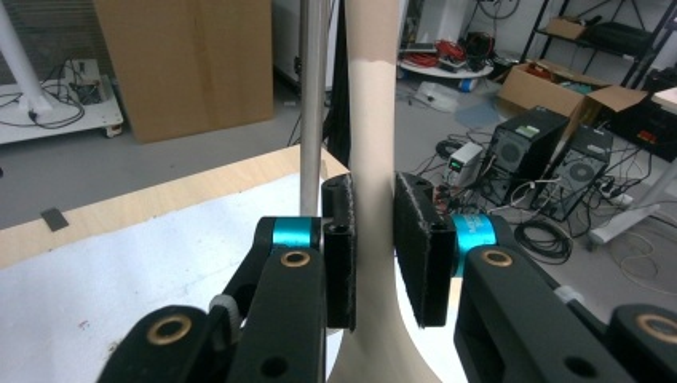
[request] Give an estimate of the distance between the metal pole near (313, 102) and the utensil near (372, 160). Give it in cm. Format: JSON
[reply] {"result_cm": 19.3}
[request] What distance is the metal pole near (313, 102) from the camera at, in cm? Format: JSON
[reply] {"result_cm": 27.6}
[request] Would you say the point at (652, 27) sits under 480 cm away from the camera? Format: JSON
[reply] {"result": true}
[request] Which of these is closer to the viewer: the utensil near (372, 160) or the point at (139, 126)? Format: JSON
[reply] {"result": "utensil near (372, 160)"}
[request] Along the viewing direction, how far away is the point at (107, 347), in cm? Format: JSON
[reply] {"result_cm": 34.7}
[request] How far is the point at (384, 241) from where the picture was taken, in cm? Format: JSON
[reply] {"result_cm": 10.1}
